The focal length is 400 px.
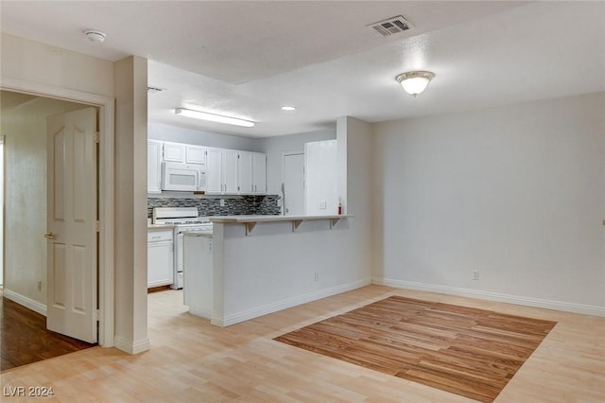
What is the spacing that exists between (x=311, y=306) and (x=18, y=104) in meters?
4.17

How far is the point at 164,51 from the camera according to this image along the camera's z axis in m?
3.10

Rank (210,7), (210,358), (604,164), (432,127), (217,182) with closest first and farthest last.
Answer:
(210,7), (210,358), (604,164), (432,127), (217,182)

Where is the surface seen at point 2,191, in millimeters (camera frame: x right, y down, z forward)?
(-4206, -139, 5668)

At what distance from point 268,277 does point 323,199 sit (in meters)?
1.90

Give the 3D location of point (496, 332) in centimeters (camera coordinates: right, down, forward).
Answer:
(186, 125, 387)

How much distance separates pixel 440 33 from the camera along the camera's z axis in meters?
2.88

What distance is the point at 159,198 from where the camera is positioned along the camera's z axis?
624 centimetres

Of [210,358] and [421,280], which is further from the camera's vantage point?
[421,280]

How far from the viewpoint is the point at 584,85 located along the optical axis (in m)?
4.16

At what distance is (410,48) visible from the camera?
10.4 ft

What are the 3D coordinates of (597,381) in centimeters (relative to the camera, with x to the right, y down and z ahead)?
(203, 124, 278)

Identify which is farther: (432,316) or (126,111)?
(432,316)

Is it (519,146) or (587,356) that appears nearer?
(587,356)

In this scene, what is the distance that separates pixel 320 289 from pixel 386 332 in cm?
151

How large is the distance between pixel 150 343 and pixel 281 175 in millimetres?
4309

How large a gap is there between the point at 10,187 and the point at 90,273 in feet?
9.07

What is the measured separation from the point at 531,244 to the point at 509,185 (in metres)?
0.75

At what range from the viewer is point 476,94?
4.47 meters

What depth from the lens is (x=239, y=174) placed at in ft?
23.3

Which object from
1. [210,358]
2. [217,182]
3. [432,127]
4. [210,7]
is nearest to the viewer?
[210,7]

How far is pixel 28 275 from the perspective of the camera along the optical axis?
15.9 feet

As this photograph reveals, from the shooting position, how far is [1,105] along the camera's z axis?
4730 millimetres
